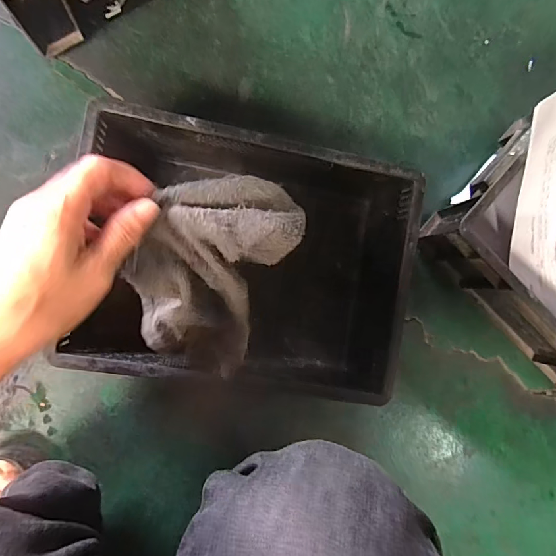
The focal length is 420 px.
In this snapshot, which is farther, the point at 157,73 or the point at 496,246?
the point at 496,246

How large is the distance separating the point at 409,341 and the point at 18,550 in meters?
0.484

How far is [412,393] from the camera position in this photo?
55.6cm

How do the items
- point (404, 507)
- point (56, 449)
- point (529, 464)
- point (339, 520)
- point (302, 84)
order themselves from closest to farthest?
point (339, 520)
point (404, 507)
point (56, 449)
point (302, 84)
point (529, 464)

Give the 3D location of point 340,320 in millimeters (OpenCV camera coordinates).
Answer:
(81, 55, 536)

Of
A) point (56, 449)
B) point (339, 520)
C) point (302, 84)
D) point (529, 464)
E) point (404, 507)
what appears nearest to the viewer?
point (339, 520)

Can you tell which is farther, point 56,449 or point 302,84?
point 302,84

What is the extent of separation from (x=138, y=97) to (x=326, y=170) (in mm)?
247

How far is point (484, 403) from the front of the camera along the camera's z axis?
0.577 metres

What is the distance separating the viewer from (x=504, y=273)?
45.5cm

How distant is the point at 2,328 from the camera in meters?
0.197

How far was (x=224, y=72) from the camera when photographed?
51.9 cm

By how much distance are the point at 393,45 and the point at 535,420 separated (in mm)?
554

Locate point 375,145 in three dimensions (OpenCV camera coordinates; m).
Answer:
(0.130, -0.176, 0.554)

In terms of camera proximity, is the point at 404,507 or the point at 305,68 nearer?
the point at 404,507

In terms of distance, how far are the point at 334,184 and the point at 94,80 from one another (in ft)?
1.039

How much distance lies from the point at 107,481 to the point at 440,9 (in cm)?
75.0

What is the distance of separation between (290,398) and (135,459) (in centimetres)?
19.9

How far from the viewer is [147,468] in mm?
501

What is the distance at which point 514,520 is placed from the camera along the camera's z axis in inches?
22.84

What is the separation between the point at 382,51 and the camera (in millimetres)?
557

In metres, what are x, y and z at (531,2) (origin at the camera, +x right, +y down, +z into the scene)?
(0.361, -0.392, 0.592)

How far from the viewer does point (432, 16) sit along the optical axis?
1.878 ft
